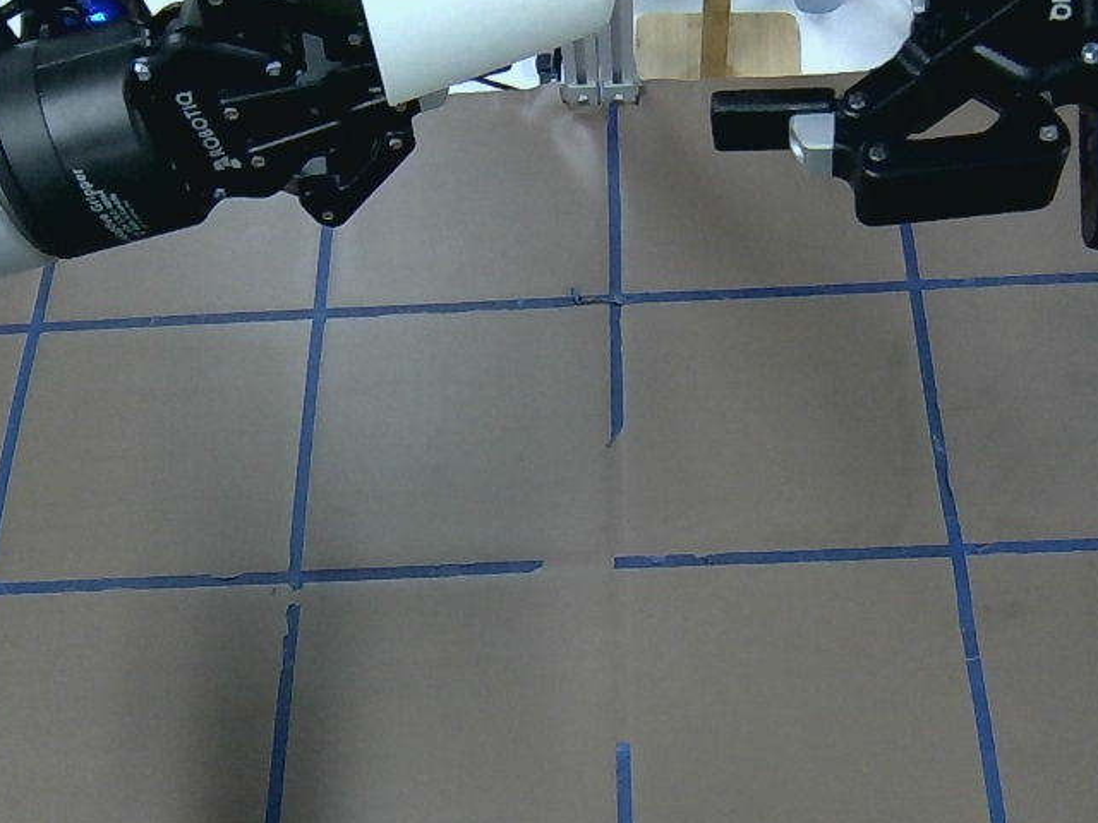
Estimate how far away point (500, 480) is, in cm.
91.3
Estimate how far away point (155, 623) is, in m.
0.884
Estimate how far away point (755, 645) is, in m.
0.852
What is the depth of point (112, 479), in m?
0.939
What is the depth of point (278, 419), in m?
0.949
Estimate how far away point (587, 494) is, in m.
0.907
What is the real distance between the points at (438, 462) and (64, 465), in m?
0.297
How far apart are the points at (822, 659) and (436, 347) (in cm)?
39.9
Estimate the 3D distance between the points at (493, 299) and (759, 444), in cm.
25.6
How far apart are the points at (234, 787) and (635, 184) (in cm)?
59.8
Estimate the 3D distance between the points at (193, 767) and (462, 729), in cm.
19.0
